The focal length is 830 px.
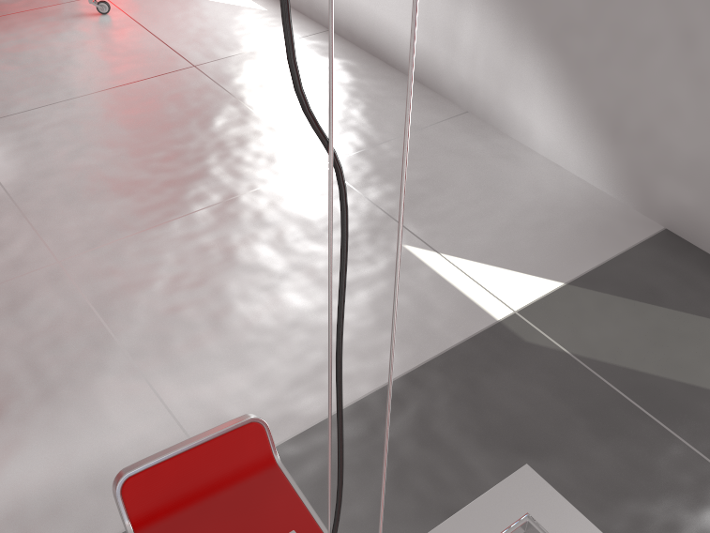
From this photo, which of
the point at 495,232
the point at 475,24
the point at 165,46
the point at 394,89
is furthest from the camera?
the point at 165,46

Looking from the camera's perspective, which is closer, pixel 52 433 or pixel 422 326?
pixel 52 433

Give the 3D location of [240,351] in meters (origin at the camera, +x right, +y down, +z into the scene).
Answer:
(-0.48, 0.35, 3.50)

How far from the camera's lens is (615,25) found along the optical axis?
4.02m

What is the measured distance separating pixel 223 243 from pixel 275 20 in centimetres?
275

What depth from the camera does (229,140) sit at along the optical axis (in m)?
4.83

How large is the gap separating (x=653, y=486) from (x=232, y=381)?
165cm

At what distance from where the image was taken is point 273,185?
14.7 ft

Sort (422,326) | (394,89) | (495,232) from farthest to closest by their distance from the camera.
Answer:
(394,89) → (495,232) → (422,326)

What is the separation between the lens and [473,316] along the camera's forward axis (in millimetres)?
3686

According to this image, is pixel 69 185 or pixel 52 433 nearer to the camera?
pixel 52 433

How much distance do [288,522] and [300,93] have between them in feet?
5.74

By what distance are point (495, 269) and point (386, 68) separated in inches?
86.8

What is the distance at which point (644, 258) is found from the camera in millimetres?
4037

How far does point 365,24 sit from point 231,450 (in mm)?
4209

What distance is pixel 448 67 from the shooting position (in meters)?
5.15

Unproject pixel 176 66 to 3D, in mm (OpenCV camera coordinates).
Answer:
(-1188, -1337, 5555)

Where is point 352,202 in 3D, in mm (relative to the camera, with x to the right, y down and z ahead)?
(-14, -338, 4362)

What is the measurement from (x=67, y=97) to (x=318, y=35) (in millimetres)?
1833

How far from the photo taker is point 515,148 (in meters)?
4.83

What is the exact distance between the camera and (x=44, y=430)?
124 inches

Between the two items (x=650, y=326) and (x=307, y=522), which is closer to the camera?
(x=307, y=522)

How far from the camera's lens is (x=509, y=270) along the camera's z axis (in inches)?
155
